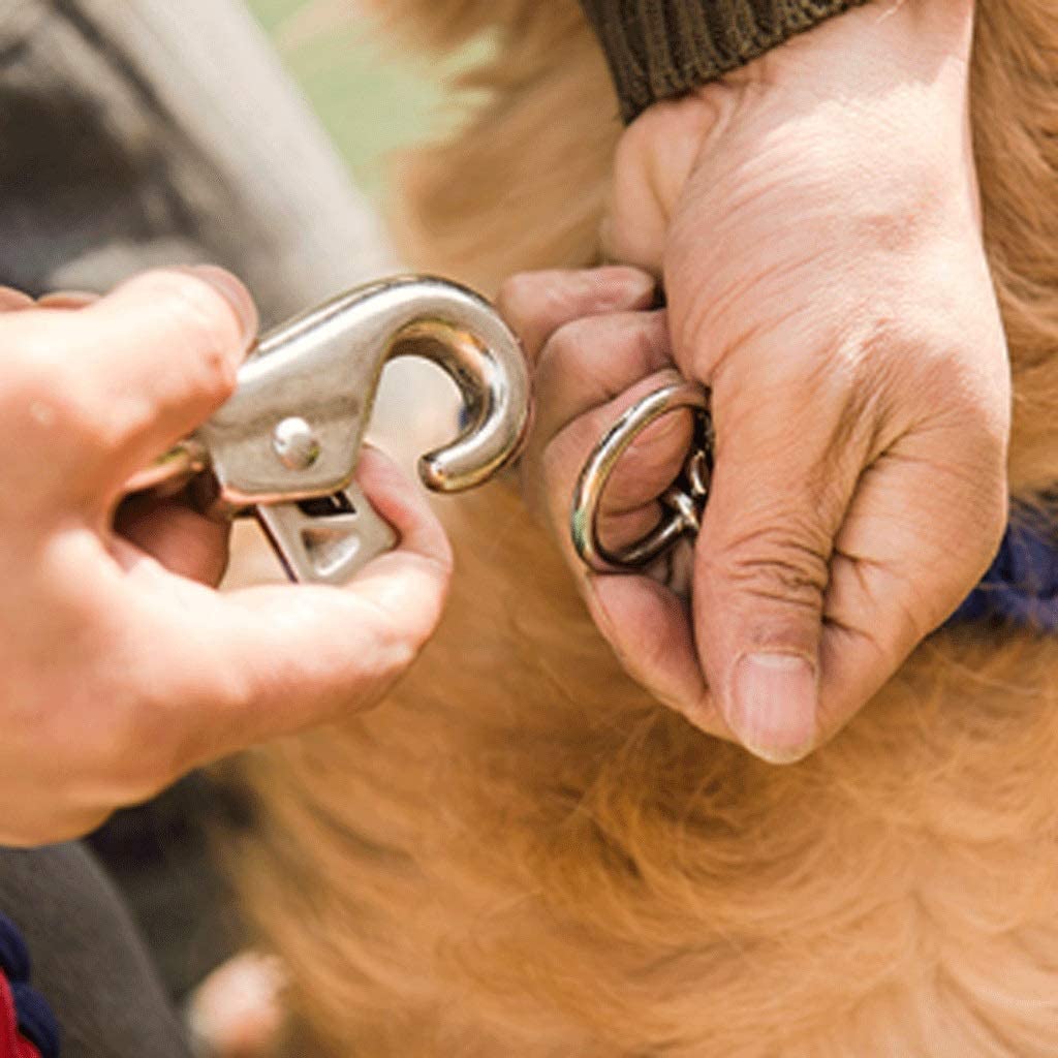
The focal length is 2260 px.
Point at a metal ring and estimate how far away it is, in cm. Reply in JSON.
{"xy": [603, 473], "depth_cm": 37.3}
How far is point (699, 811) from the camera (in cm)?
43.6
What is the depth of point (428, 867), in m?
0.461
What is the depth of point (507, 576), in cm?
45.8
